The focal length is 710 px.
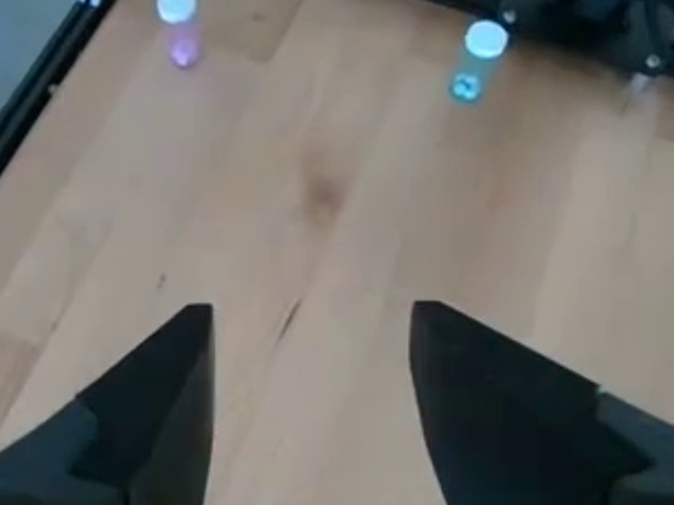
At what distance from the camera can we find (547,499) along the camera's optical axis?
7.4 cm

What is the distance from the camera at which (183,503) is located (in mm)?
79

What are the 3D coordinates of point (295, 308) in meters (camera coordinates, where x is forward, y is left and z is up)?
(0.469, 0.029, -0.036)

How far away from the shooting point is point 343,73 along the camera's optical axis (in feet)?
1.780

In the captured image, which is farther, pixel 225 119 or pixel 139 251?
pixel 225 119

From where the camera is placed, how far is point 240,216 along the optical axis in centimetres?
49.2

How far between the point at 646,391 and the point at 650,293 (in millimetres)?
66

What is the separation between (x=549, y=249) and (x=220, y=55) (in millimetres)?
282

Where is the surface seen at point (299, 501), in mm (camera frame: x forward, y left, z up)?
(424, 23, -146)

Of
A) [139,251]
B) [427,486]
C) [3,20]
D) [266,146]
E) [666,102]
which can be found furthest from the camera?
[3,20]

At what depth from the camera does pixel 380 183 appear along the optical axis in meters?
0.509

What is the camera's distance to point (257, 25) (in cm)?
55.6

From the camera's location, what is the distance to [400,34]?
1.839 feet

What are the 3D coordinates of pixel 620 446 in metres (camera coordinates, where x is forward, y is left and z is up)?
(0.067, -0.025, -0.017)

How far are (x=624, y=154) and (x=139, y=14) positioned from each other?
0.388 meters

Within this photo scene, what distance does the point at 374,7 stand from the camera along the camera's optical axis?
0.570m

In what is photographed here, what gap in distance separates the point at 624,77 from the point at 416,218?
0.204 m

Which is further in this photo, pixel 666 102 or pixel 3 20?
pixel 3 20

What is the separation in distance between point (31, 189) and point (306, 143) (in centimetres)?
20.2

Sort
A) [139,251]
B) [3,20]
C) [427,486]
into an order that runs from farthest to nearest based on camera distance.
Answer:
[3,20] → [139,251] → [427,486]

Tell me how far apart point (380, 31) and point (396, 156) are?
0.115 meters

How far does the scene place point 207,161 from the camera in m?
0.506

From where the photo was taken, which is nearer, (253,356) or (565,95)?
(253,356)
